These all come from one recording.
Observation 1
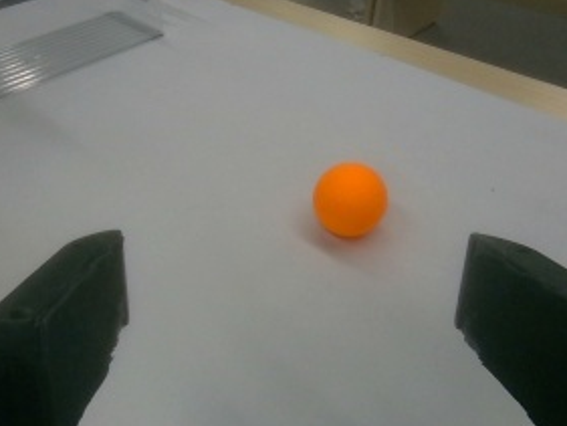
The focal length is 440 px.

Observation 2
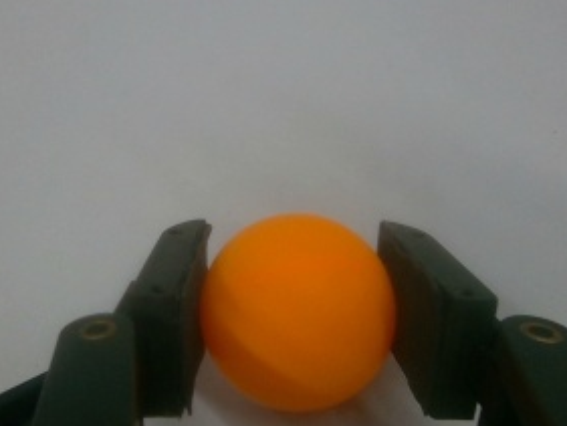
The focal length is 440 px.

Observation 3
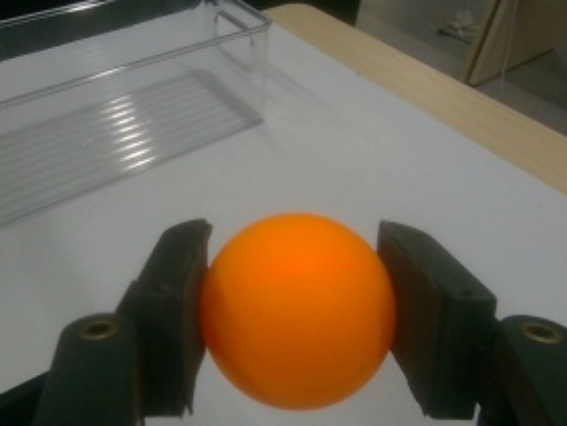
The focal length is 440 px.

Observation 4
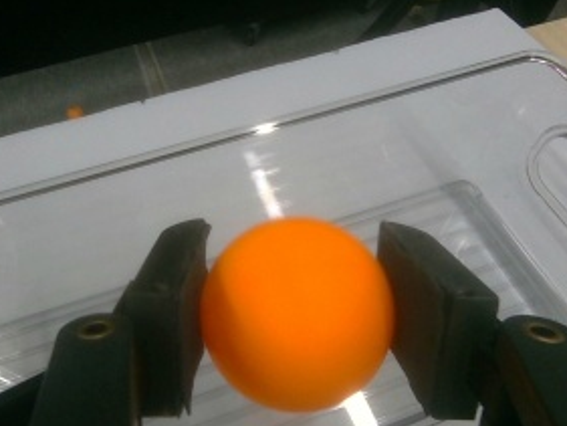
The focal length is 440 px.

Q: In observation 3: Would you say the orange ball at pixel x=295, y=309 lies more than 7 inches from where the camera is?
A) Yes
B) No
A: B)
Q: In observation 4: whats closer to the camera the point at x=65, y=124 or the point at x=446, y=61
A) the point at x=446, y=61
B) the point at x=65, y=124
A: B)
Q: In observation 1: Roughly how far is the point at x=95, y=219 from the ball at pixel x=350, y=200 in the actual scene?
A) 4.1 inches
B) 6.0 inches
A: B)
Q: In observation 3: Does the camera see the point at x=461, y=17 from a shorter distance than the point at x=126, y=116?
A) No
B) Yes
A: A)
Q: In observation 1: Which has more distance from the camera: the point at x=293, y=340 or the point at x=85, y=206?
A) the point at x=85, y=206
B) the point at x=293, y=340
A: A)
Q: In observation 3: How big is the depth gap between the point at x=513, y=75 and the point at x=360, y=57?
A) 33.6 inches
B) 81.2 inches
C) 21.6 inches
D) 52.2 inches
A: D)
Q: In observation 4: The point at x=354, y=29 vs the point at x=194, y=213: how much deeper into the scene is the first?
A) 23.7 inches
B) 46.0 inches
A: B)
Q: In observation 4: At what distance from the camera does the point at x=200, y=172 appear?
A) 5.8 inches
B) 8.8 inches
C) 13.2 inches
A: B)
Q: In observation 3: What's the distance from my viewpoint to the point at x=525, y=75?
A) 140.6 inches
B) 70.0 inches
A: B)
